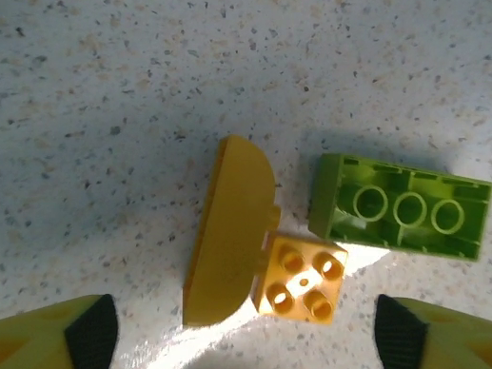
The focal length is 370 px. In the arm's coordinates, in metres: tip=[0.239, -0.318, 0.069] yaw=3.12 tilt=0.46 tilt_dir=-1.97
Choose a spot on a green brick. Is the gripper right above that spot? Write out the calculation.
Green brick: pixel (400, 206)
Going straight down, the gripper lands at: (231, 283)
Offset right in the image ≈ 0.068 m
Offset up in the image ≈ 0.021 m
Image right, in the arm's axes = (cos(yaw), sin(yaw)) = (cos(3.12), sin(3.12)) = (-1.000, 0.022)
Image up, in the arm's axes = (-sin(yaw), cos(yaw)) = (-0.022, -1.000)
Move = offset right · image right + offset up · image up = 0.068 · (-1.000, 0.022) + 0.021 · (-0.022, -1.000) = (-0.068, -0.020) m
New position = tip + move = (0.239, -0.318) + (-0.068, -0.020) = (0.171, -0.338) m
Distance to move = √((-0.068)² + (-0.020)²) = 0.071 m
Lined up (within 0.02 m)? 0.071 ≥ 0.02, so no
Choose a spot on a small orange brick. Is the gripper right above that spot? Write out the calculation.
Small orange brick: pixel (303, 280)
Going straight down, the gripper lands at: (231, 283)
Offset right in the image ≈ 0.031 m
Offset up in the image ≈ -0.007 m
Image right, in the arm's axes = (cos(yaw), sin(yaw)) = (cos(3.12), sin(3.12)) = (-1.000, 0.022)
Image up, in the arm's axes = (-sin(yaw), cos(yaw)) = (-0.022, -1.000)
Move = offset right · image right + offset up · image up = 0.031 · (-1.000, 0.022) + (-0.007) · (-0.022, -1.000) = (-0.031, 0.008) m
New position = tip + move = (0.239, -0.318) + (-0.031, 0.008) = (0.208, -0.310) m
Distance to move = √((-0.031)² + 0.008²) = 0.032 m
Lined up (within 0.02 m)? 0.032 ≥ 0.02, so no
